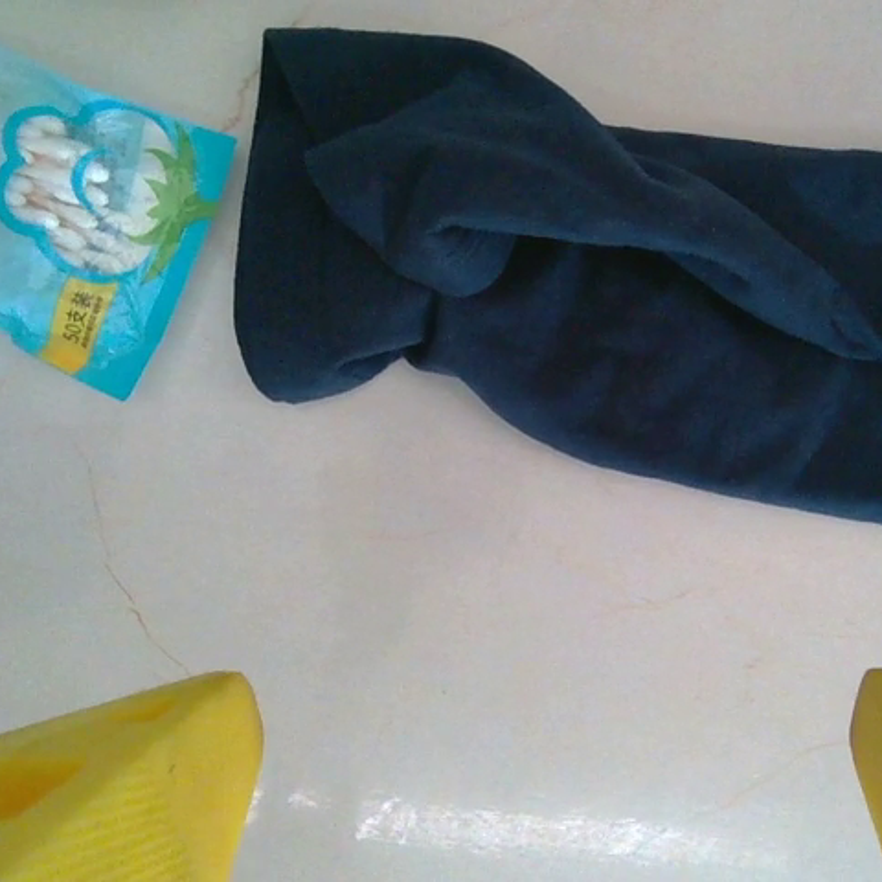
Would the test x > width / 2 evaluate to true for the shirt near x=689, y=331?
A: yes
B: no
A
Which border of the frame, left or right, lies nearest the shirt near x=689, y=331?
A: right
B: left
A
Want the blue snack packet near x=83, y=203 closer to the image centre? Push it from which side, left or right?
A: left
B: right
A
